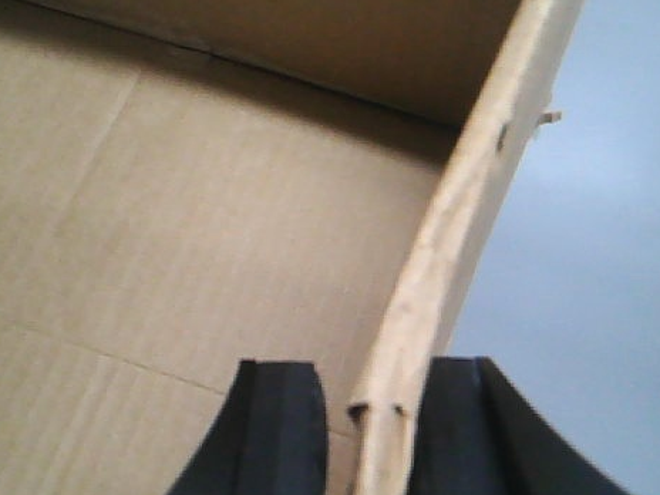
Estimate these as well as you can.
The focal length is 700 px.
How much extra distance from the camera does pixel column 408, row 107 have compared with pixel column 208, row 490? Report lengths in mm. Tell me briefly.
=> Roughly 238 millimeters.
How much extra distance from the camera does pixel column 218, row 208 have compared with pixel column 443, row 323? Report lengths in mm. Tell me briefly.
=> Roughly 193 millimeters.
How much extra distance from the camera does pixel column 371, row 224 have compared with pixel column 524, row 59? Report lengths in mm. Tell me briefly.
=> Roughly 186 millimeters.
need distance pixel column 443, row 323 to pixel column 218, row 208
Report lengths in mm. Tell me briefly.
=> Around 207 millimeters.
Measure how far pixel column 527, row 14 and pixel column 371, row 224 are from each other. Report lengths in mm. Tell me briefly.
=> Best guess: 186 millimeters.
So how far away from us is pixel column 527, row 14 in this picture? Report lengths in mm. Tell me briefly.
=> About 123 millimeters from the camera.
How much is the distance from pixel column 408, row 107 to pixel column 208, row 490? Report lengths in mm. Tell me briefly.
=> Best guess: 260 millimeters.
